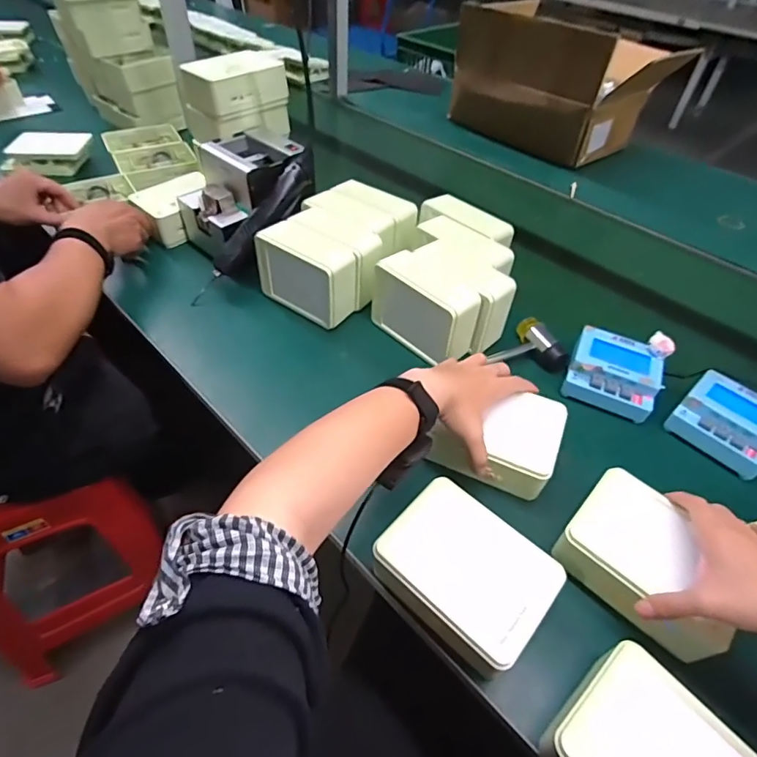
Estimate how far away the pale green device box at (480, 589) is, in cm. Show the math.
Edge pixels: (393, 521), (536, 632)
Actual span ≈ 16.1 cm
Apparent span = sqrt((536 - 393)^2 + (632 - 521)^2) = 181 px
Focal length ≈ 470 px
Distance from the camera = focal length * actual span / apparent span = 470 * 16.1 / 181 = 41.8 cm
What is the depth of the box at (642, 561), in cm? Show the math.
Edge pixels: (577, 509), (735, 632)
Actual span ≈ 18.3 cm
Apparent span = sqrt((735 - 577)^2 + (632 - 509)^2) = 200 px
Distance from the camera = focal length * actual span / apparent span = 470 * 18.3 / 200 = 43.0 cm
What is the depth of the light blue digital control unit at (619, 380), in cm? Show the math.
Edge pixels: (572, 355), (663, 388)
Actual span ≈ 12.2 cm
Apparent span = sqrt((663 - 572)^2 + (388 - 355)^2) = 97 px
Distance from the camera = focal length * actual span / apparent span = 470 * 12.2 / 97 = 59.1 cm
